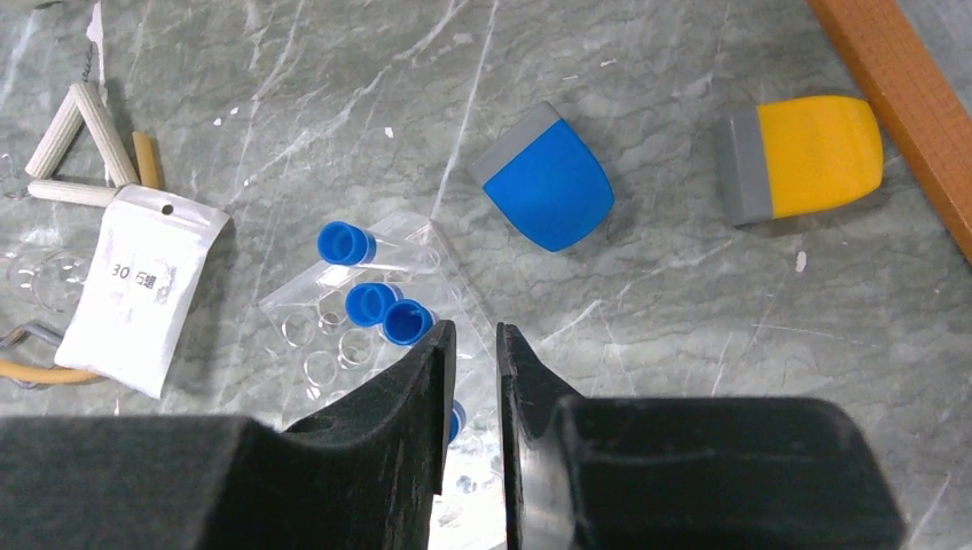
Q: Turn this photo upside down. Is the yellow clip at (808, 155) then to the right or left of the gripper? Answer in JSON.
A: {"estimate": "left"}
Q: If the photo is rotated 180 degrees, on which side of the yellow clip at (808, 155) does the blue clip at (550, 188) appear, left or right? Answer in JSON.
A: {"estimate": "right"}
